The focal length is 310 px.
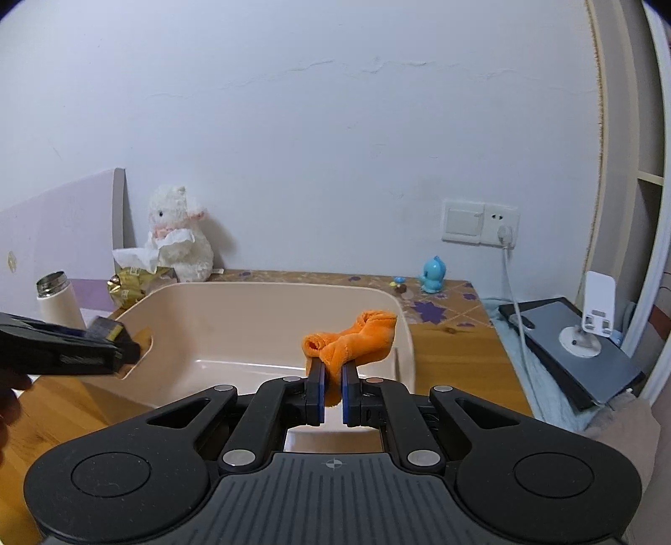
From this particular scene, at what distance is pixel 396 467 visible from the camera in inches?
2.13

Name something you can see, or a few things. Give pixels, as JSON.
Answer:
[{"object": "orange cloth", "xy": [352, 342]}]

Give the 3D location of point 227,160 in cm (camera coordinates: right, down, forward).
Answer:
(-23.9, -29.0, 60.9)

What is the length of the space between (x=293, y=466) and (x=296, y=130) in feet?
2.075

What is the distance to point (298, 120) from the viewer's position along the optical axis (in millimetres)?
557

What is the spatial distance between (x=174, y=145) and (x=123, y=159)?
0.178 meters

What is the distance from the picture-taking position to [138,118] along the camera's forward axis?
1.872ft

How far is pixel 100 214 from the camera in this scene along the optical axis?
24.66 inches

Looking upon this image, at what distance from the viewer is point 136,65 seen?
19.81 inches

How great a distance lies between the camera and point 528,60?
0.419 meters

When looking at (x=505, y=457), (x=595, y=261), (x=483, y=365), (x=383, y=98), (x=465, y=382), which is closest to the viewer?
(x=505, y=457)

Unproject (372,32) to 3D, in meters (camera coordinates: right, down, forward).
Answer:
(0.070, -0.514, 0.453)

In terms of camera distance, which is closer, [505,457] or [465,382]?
[505,457]

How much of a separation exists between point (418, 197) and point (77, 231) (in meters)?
0.904

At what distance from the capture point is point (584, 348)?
44.9 cm

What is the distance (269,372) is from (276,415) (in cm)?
32.3

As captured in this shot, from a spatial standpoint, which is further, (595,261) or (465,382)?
(595,261)

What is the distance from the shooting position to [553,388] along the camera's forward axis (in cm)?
41.9
